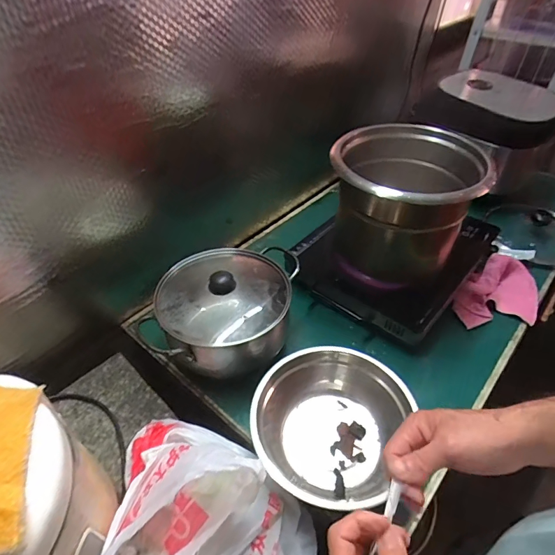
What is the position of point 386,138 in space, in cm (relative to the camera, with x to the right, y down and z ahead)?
(21.8, -27.8, 78.6)

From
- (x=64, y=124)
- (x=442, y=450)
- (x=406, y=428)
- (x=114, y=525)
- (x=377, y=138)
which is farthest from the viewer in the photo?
(x=377, y=138)

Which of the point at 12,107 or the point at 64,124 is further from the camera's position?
the point at 64,124

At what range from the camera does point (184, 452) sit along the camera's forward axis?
1.530 feet

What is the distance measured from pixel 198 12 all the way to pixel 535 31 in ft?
4.224

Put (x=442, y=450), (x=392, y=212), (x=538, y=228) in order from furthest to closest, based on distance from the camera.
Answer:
1. (x=538, y=228)
2. (x=392, y=212)
3. (x=442, y=450)

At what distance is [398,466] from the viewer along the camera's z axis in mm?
353

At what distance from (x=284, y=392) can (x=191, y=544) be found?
0.803 feet

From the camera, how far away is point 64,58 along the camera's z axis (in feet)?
1.637

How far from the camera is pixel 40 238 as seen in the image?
58.2 centimetres

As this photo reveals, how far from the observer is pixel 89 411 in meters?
0.656

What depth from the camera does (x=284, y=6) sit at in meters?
0.730

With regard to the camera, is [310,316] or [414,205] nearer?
[414,205]

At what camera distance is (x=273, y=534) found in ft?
1.710

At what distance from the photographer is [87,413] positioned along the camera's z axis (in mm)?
653

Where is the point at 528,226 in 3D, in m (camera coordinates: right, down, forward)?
(0.635, -0.128, 0.995)

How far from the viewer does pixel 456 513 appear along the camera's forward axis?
20.28 inches

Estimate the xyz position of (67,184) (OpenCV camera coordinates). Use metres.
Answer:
(-0.306, -0.136, 0.574)

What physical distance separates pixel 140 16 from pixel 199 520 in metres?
0.667

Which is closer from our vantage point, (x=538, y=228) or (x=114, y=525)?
(x=114, y=525)

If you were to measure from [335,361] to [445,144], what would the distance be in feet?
1.524

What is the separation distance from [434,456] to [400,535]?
71mm

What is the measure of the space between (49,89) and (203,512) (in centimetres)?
56.7
